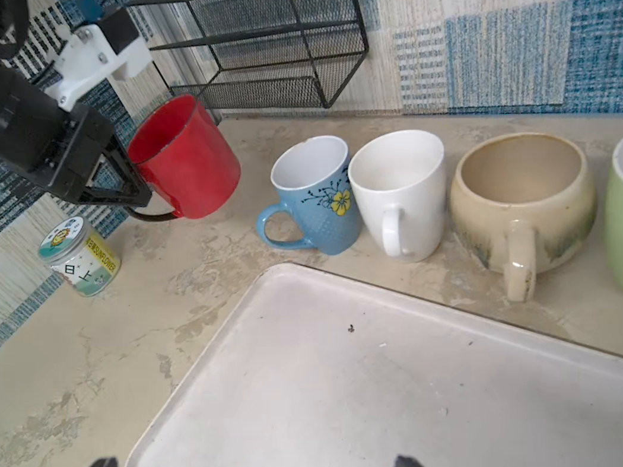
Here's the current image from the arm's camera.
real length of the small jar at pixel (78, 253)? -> Probably 0.109 metres.
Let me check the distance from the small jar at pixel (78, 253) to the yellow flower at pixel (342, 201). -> About 0.389 metres.
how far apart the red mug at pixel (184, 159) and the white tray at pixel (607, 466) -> Somewhere around 0.362 metres.
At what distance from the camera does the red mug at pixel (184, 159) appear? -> It's about 0.358 metres away.
